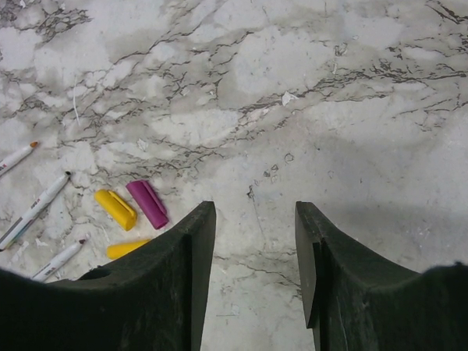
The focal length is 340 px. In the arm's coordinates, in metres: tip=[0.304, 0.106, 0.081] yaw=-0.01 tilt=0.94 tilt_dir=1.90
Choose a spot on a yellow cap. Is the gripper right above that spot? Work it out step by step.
Yellow cap: pixel (107, 198)
Going straight down, the gripper lands at: (304, 194)
Error right in the picture ≈ -0.160 m
Error up in the picture ≈ -0.008 m
Picture right, in the arm's axes = (cos(yaw), sin(yaw)) = (cos(-0.01), sin(-0.01)) = (1.000, -0.010)
Picture up, in the arm's axes = (-sin(yaw), cos(yaw)) = (0.010, 1.000)
Move = error right · picture right + error up · picture up = -0.160 · (1.000, -0.010) + (-0.008) · (0.010, 1.000) = (-0.160, -0.006) m
Target = tip + move = (0.304, 0.106) + (-0.160, -0.006) = (0.144, 0.100) m
Distance to move = √((-0.160)² + (-0.006)²) = 0.160 m
Lined up (within 0.02 m)? 0.160 ≥ 0.02, so no
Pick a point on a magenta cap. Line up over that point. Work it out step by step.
Magenta cap: pixel (139, 187)
Going straight down, the gripper lands at: (304, 194)
Error right in the picture ≈ -0.127 m
Error up in the picture ≈ 0.002 m
Picture right, in the arm's axes = (cos(yaw), sin(yaw)) = (cos(-0.01), sin(-0.01)) = (1.000, -0.010)
Picture up, in the arm's axes = (-sin(yaw), cos(yaw)) = (0.010, 1.000)
Move = error right · picture right + error up · picture up = -0.127 · (1.000, -0.010) + 0.002 · (0.010, 1.000) = (-0.127, 0.003) m
Target = tip + move = (0.304, 0.106) + (-0.127, 0.003) = (0.177, 0.109) m
Distance to move = √((-0.127)² + 0.003²) = 0.127 m
Lined up already (within 0.02 m)? 0.127 ≥ 0.02, so no
